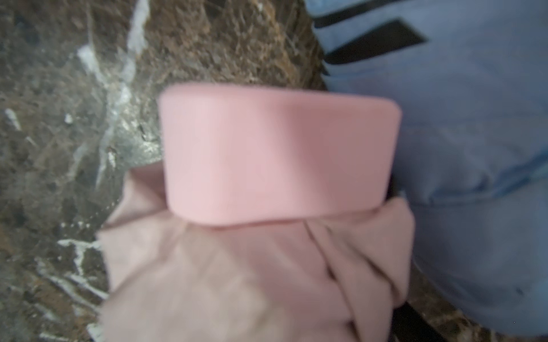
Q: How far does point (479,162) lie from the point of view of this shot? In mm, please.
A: 48
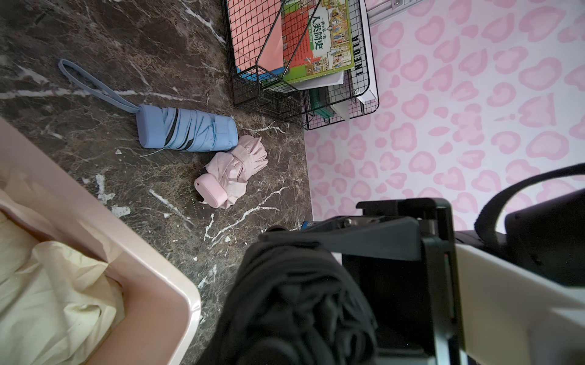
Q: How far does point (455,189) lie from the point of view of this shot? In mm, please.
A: 617
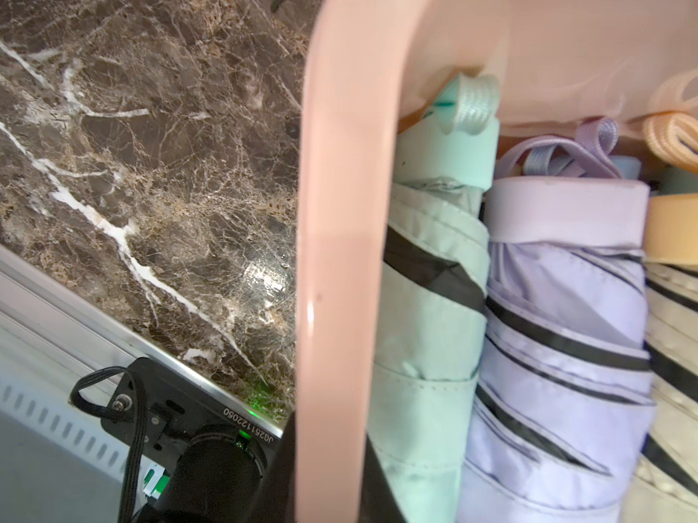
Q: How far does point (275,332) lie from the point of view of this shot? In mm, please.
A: 212
